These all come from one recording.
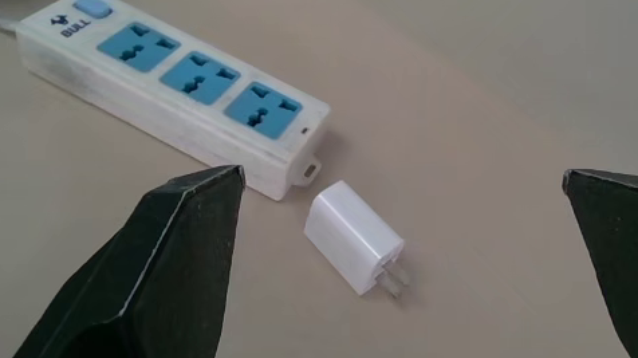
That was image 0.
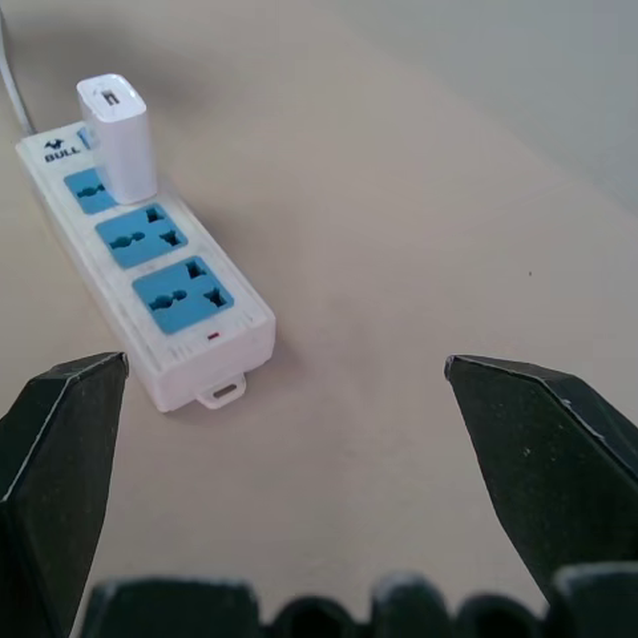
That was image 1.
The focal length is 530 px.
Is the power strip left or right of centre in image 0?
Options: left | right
left
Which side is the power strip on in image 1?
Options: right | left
left
